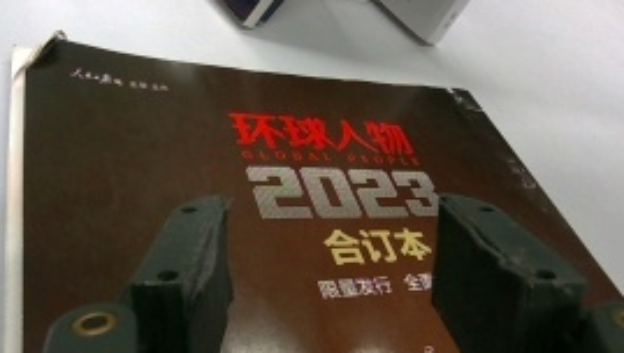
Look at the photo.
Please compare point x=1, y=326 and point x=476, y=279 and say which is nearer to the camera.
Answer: point x=476, y=279
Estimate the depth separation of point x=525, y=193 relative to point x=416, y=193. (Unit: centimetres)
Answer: 3.1 centimeters
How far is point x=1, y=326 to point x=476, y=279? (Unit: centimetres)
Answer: 10.4 centimeters
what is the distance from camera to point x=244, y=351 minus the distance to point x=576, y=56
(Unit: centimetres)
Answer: -27.1 centimeters
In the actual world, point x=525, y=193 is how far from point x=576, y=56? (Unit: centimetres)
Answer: 22.2 centimeters
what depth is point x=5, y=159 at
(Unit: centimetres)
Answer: 14.3 centimeters
